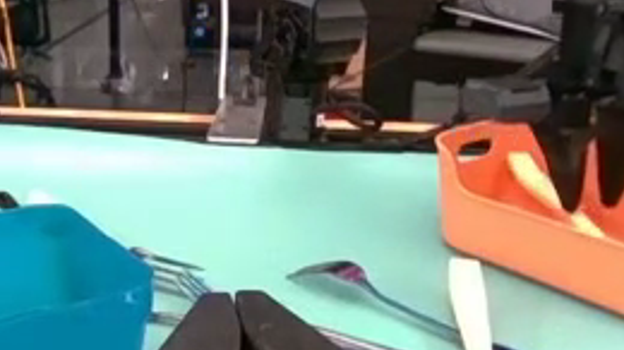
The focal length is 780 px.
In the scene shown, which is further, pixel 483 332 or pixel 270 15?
pixel 270 15

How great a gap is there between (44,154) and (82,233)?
327 millimetres

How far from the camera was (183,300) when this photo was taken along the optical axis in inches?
19.29

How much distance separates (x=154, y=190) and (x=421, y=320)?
0.271 metres

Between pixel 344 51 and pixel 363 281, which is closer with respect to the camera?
pixel 363 281

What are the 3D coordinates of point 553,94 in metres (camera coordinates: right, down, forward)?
(0.155, -0.053, 0.556)

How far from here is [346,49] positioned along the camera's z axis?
2.448ft

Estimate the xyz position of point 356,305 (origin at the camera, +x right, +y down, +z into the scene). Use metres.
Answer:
(0.025, 0.083, 0.506)

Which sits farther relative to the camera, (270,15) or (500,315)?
(270,15)

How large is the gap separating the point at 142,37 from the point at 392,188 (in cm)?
314.0

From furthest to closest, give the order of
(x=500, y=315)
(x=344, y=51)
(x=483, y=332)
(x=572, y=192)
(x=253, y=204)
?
(x=344, y=51)
(x=253, y=204)
(x=572, y=192)
(x=500, y=315)
(x=483, y=332)

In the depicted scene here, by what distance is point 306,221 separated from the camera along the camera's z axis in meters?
0.625

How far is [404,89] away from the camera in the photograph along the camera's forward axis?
45.72 inches

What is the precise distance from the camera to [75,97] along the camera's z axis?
12.250 feet

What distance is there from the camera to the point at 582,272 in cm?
52.5

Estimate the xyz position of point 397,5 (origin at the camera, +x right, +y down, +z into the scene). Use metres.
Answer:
(0.111, -0.235, 1.129)

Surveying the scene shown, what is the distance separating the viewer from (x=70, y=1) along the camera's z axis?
11.663ft

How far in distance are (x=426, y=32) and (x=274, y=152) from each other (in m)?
0.446

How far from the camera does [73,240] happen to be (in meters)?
0.440

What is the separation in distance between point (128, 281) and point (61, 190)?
28.4cm

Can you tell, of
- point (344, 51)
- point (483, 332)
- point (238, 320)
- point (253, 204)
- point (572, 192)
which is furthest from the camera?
point (344, 51)

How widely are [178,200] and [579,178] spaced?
0.300 meters

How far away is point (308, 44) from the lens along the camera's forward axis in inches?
28.33
